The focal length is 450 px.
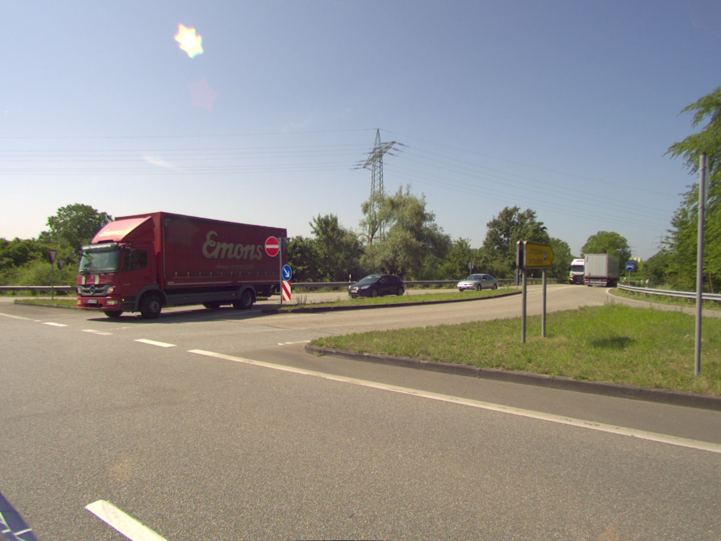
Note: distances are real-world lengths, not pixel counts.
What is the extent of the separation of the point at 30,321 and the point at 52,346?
679 cm

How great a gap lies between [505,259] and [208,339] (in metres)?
68.0

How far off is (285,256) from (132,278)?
8.10 m

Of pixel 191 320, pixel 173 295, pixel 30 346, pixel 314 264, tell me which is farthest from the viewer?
pixel 314 264

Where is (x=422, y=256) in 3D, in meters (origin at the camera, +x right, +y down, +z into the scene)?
(7.38, -1.60, 53.78)

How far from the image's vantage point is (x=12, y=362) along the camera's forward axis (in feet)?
24.2

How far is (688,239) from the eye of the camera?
39211 mm

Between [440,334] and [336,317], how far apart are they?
5.94 meters

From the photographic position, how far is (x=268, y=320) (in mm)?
14357

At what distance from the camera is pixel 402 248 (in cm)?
4866

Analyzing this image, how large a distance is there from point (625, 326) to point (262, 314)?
37.0 ft

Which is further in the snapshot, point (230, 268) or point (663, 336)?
point (230, 268)

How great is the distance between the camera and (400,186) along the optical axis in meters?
53.9

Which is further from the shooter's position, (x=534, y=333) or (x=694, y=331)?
(x=694, y=331)

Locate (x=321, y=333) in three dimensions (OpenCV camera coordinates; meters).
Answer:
(-0.99, 1.54, 11.25)

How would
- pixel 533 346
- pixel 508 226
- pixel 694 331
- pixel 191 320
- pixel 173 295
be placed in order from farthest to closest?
pixel 508 226, pixel 173 295, pixel 191 320, pixel 694 331, pixel 533 346

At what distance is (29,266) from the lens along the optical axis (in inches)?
2117

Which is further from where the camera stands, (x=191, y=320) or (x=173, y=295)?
(x=173, y=295)

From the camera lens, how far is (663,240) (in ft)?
132

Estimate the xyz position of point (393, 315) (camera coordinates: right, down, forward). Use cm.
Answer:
(114, 151, 1572)

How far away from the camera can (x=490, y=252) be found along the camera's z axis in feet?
250

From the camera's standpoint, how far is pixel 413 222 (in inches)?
2003

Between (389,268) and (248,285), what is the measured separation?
112 feet
